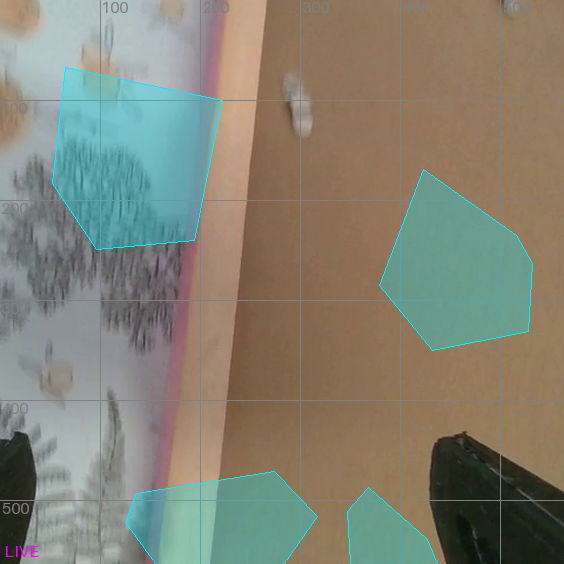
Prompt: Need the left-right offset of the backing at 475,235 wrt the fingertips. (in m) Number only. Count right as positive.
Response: +0.104

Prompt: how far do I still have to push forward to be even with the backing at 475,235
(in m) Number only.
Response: 0.132

